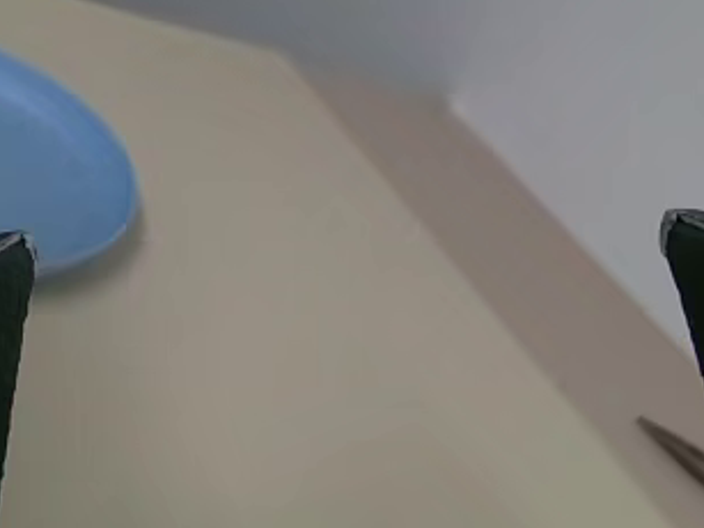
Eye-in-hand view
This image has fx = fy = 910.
Q: How far away from the viewer does the point at column 131, row 258 sit? (Unit: inches)
A: ~17.2 inches
Q: Depth estimate for the point at column 546, row 366, please. (Unit: inches)
A: ~22.1 inches
Q: From where the camera stands, is the point at column 400, row 200 or the point at column 136, row 242 closer?
A: The point at column 136, row 242
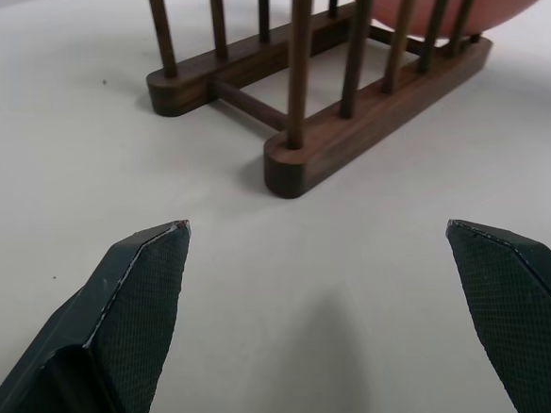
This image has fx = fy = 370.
Q: How far away from the viewer does the point at column 341, row 107 sit? (Unit: inches)
A: ~7.0 inches
Q: Depth estimate for the point at column 44, row 335, please. (Unit: inches)
A: ~2.3 inches
Q: From where the camera stands, is the point at column 300, row 158 or the point at column 254, row 42 closer?
A: The point at column 300, row 158
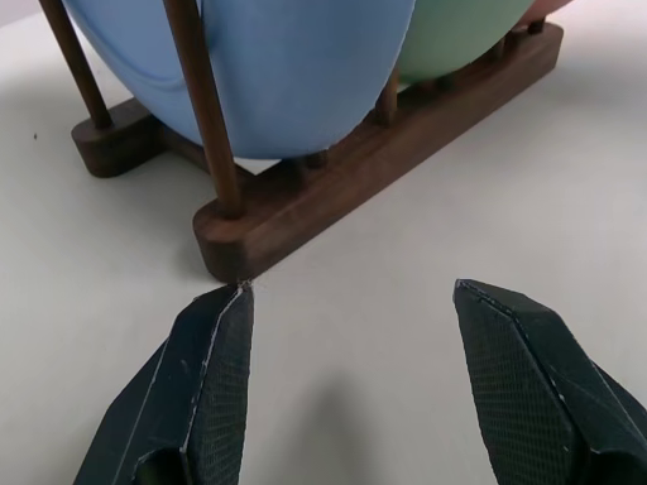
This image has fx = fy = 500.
Q: How far away from the viewer does the point at column 324, row 406 sit? (Unit: inches)
A: ~5.2 inches
Q: Depth estimate for the point at column 427, row 71, please. (Unit: inches)
A: ~7.8 inches
Q: From where the camera stands, is the point at column 217, row 135 or the point at column 412, row 159 closer?
A: The point at column 217, row 135
